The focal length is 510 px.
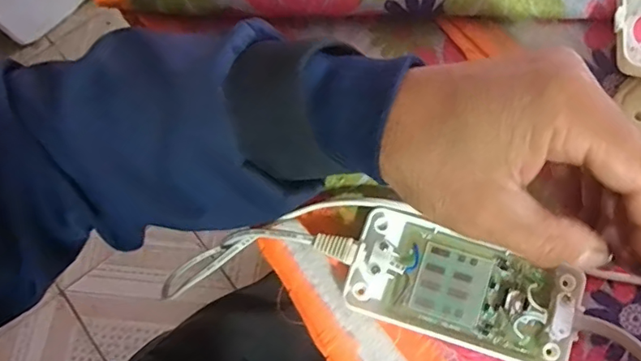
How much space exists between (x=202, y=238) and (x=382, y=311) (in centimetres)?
98.0

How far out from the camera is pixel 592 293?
10.30 inches

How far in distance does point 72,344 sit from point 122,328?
0.099m

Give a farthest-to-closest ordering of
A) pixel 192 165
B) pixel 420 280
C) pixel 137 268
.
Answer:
pixel 137 268, pixel 420 280, pixel 192 165

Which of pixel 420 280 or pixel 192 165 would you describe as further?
pixel 420 280

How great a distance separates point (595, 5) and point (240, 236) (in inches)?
9.94

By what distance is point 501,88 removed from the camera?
0.185m

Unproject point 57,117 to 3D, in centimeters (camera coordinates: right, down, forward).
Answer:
(-12.7, -3.0, 27.4)

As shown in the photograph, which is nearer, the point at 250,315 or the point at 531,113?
the point at 531,113

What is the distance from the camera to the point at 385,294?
276 millimetres

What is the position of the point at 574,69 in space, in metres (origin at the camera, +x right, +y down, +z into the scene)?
(0.091, -0.040, 0.176)

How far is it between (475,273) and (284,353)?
359 mm

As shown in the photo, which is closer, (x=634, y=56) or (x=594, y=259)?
(x=594, y=259)

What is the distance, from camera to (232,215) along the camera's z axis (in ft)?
0.891

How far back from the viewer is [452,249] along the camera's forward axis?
27.6 cm

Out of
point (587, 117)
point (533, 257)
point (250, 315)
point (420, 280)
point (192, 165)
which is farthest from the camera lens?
point (250, 315)

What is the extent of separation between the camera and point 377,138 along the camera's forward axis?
206 millimetres

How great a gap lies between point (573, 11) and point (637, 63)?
5.4cm

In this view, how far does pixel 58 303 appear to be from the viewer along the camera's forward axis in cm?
117.7

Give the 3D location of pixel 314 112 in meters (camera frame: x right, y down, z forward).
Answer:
(-0.001, -0.028, 0.218)

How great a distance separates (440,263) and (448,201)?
3.46 inches

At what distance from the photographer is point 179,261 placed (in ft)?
4.005

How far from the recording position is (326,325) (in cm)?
28.2
